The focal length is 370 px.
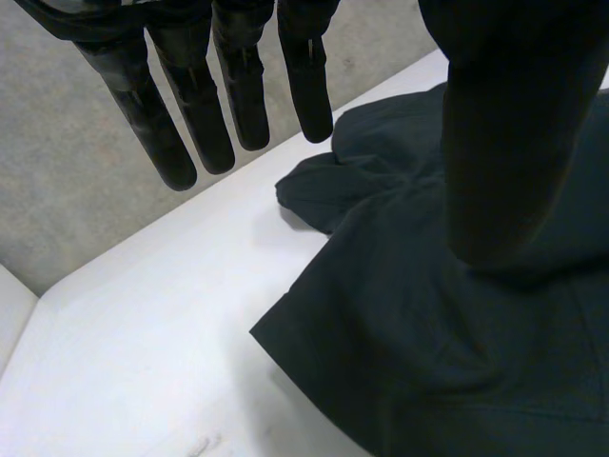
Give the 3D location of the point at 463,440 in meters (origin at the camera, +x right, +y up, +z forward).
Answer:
(0.079, -0.105, 0.186)

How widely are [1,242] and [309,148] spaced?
1.899ft

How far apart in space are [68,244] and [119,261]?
0.15m

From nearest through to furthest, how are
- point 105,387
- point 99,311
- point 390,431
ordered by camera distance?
1. point 390,431
2. point 105,387
3. point 99,311

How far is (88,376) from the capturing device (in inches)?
15.21

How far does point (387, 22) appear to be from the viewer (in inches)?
31.97

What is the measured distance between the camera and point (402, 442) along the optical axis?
0.648 feet

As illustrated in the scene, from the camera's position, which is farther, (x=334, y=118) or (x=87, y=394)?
(x=334, y=118)

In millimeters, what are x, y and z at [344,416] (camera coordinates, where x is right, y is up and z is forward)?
(23, -109, 220)

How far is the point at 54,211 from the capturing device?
2.229 feet

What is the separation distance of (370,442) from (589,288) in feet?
0.51

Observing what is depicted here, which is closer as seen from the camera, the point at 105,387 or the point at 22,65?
the point at 105,387

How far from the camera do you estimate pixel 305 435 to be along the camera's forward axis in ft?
0.75

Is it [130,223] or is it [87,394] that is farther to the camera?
[130,223]

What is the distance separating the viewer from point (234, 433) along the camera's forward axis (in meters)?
0.25

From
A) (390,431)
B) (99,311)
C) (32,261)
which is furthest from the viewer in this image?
(32,261)

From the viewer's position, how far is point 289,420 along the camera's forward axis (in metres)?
0.24

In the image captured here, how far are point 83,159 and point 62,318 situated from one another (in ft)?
0.94

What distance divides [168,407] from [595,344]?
0.964ft

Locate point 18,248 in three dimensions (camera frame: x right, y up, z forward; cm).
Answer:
(-52.4, -3.0, 67.6)

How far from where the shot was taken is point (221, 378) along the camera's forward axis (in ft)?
0.98

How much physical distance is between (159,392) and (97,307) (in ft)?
0.88

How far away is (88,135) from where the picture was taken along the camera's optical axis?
26.04 inches
